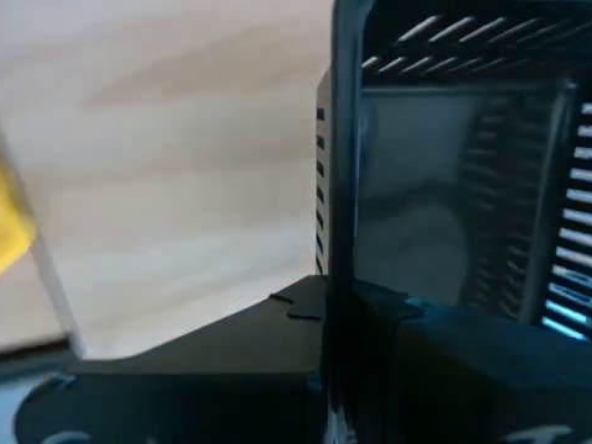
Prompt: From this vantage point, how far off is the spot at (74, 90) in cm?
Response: 15.8

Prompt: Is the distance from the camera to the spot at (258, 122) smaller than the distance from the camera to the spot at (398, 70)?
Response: no

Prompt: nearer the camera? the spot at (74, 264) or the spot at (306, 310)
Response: spot at (306, 310)

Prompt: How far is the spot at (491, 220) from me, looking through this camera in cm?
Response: 20.2

